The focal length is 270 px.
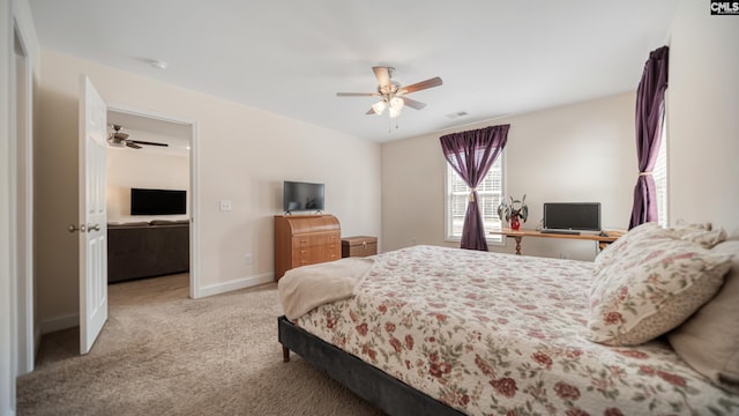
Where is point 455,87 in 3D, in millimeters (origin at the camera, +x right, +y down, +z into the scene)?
(970, -1360, 3078)

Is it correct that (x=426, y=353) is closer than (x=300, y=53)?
Yes

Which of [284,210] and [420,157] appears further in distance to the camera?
[420,157]

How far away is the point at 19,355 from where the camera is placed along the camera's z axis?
173 centimetres

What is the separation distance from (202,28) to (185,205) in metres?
5.85

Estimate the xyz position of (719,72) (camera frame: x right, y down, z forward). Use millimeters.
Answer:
(1661, -643, 1294)

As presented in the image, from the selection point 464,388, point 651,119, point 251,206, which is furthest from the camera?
point 251,206

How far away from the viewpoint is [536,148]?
3.93 meters

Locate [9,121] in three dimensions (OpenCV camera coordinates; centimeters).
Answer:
(-187, -45, 142)

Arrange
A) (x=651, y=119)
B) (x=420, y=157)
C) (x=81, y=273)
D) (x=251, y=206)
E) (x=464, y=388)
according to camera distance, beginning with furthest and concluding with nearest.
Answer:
(x=420, y=157) → (x=251, y=206) → (x=651, y=119) → (x=81, y=273) → (x=464, y=388)

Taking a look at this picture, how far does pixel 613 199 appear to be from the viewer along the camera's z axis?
3.37 metres

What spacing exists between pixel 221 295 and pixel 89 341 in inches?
51.6

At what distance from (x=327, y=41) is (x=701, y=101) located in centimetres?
241

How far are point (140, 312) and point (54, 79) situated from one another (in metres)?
2.28

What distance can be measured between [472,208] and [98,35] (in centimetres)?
464

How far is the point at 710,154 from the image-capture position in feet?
4.55

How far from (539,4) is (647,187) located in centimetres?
219

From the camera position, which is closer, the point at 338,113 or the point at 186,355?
the point at 186,355

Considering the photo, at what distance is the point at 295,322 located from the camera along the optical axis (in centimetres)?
180

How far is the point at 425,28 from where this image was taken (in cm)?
207

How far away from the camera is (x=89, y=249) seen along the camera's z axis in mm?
2076

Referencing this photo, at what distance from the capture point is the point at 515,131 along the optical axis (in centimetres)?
411

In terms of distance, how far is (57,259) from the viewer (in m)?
2.43
